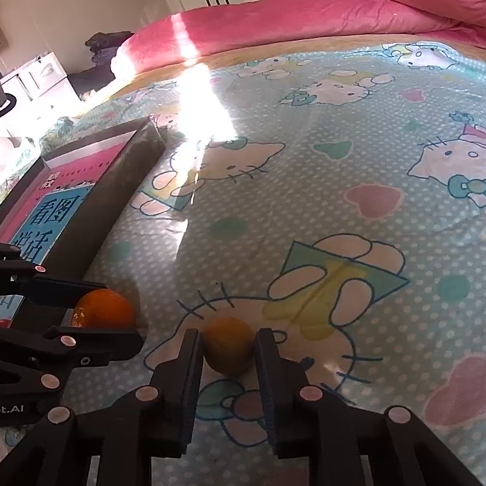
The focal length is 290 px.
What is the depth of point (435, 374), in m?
0.089
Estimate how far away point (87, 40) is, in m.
1.588
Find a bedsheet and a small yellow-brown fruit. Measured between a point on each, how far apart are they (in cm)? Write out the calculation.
Bedsheet: pixel (416, 224), depth ≈ 13.6 cm
Small yellow-brown fruit: pixel (228, 338), depth ≈ 11.8 cm
Difference in the image plane ≈ 11.5 cm
Depth difference = 13.6 − 11.8 = 1.8 cm
Straight-line distance = √(difference in the image plane² + depth difference²) = √(11.5² + 1.8²) = 11.6 cm
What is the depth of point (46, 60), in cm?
106.2
